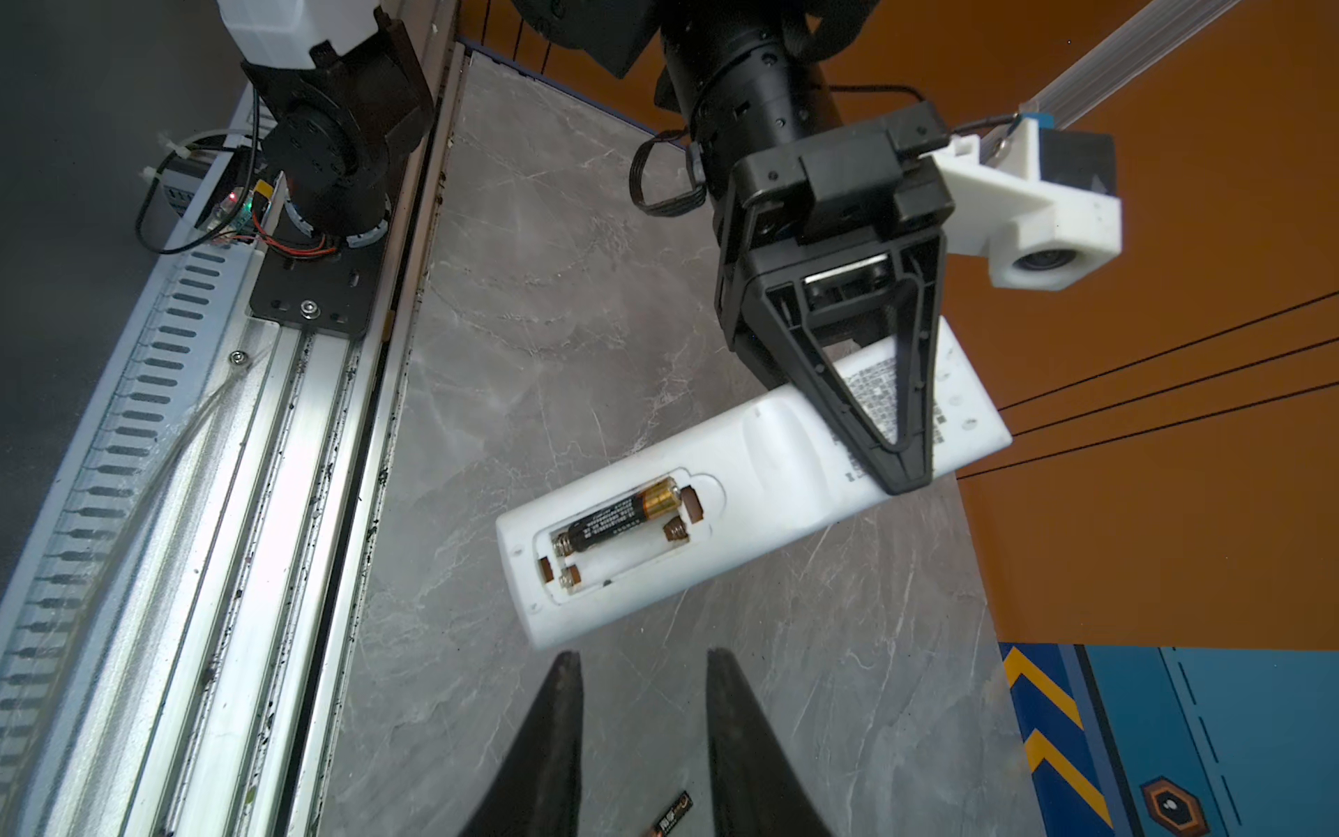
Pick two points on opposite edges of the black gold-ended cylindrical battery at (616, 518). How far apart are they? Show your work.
True span ≈ 4.9 cm
Edge pixels: (554, 548), (678, 490)
Span in the image = √((678 - 554)² + (548 - 490)²) = 137 px
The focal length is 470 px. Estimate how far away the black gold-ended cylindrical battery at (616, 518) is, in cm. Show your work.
Distance = focal length × true span / span in the image = 470 × 4.9 / 137 = 16.8 cm
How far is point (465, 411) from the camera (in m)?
0.374
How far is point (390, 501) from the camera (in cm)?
32.8
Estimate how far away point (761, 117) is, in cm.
17.1
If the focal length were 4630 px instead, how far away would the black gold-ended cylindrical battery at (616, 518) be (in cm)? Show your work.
Distance = focal length × true span / span in the image = 4630 × 4.9 / 137 = 165.6 cm
